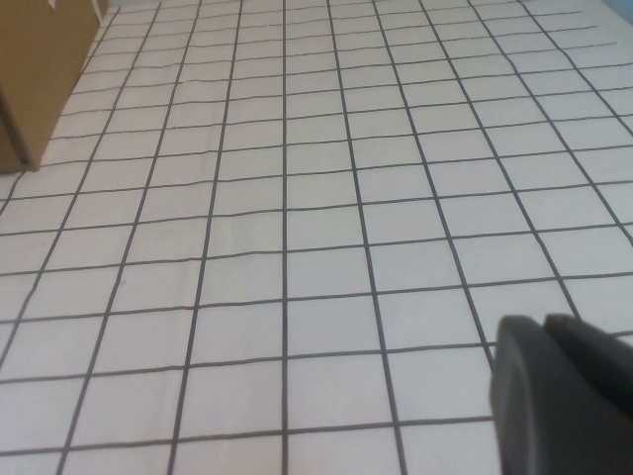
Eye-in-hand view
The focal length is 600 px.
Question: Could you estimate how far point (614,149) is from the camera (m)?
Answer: 0.393 m

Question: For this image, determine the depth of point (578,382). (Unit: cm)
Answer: 7.5 cm

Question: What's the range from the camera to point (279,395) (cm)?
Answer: 27.0 cm

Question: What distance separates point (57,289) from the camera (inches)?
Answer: 13.3 in

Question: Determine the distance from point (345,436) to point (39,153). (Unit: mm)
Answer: 324 mm

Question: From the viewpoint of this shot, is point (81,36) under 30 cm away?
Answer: no

